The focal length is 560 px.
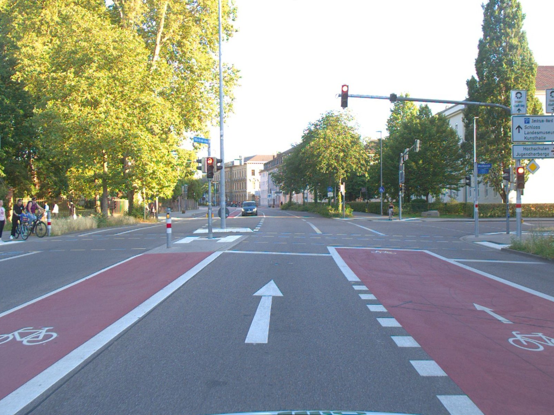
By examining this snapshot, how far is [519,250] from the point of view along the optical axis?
18959mm

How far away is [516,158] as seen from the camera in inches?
842

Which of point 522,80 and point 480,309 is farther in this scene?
point 522,80

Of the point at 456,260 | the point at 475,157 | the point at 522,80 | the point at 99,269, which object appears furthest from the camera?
the point at 522,80

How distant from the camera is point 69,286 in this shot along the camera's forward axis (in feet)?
34.6

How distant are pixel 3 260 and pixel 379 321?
43.1 feet

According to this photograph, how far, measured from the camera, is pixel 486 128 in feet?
178

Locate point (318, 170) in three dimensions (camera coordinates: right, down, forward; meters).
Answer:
(4.31, -3.72, 58.64)

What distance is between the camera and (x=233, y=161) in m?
54.3

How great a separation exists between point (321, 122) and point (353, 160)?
1083 cm

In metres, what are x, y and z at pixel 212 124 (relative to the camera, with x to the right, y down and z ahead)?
(-6.29, -7.79, 54.92)

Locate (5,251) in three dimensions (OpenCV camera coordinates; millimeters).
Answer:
(-9750, 1507, 20346)

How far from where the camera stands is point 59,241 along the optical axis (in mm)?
25145

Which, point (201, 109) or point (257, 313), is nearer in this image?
point (257, 313)

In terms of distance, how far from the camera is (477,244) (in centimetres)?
2328

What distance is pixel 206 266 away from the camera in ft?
42.8

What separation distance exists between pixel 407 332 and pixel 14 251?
1722cm

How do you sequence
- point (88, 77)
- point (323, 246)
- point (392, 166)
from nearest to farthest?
point (323, 246), point (88, 77), point (392, 166)

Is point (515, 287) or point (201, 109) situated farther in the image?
point (201, 109)

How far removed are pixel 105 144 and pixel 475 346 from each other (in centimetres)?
3450

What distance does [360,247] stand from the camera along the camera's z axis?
64.1 ft

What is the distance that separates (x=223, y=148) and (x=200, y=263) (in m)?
15.7

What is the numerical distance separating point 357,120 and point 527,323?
162 feet
